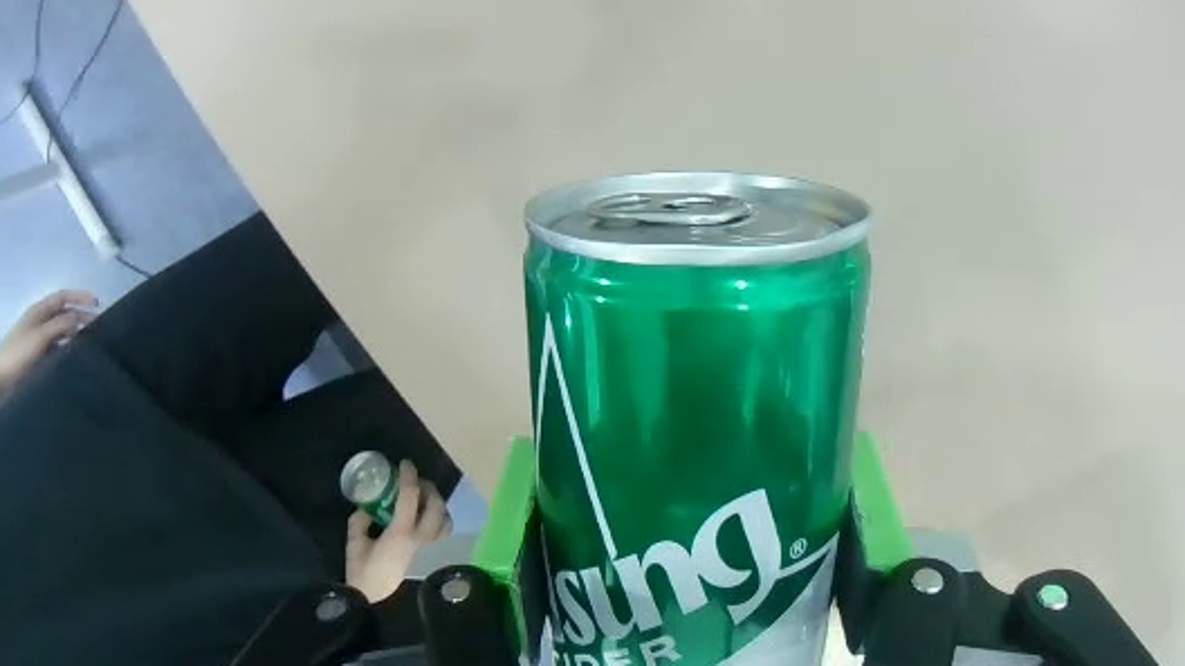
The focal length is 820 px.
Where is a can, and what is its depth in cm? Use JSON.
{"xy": [694, 297], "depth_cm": 10.0}
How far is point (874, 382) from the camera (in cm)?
44.7
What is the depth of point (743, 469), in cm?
10.5
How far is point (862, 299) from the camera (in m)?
0.111
